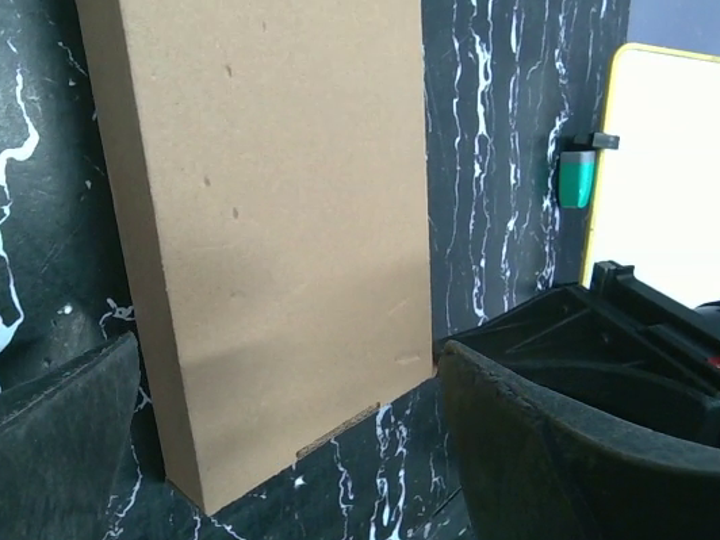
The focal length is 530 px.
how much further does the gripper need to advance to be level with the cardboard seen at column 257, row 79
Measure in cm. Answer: about 7.4 cm
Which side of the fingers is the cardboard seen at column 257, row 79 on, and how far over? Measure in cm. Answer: left 0.9 cm
